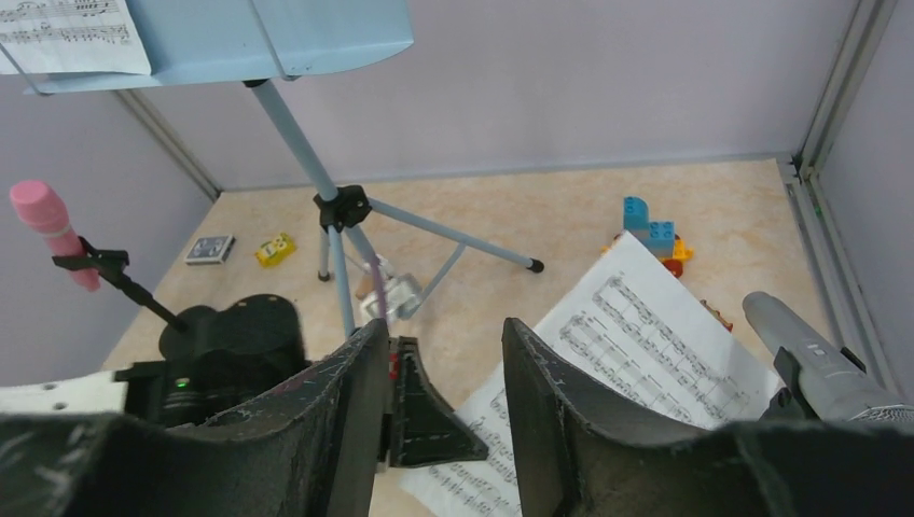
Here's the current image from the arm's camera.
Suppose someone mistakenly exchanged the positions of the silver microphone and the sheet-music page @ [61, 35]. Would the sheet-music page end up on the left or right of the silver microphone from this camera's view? right
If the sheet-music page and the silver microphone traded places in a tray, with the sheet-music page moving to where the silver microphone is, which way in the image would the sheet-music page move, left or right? right
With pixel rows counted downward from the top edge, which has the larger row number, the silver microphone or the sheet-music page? the silver microphone
